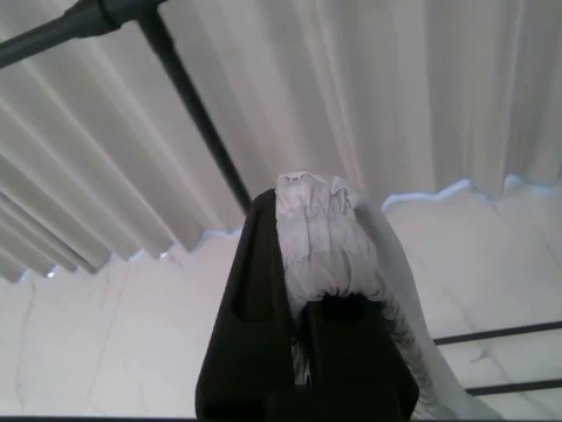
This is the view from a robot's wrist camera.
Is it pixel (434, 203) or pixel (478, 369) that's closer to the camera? Pixel (478, 369).
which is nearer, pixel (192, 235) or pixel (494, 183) Pixel (494, 183).
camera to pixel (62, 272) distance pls 1.78 meters.
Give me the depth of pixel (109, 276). 1.68 meters.
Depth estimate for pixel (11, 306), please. 1.74 meters.
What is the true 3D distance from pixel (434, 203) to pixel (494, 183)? 0.20 meters.
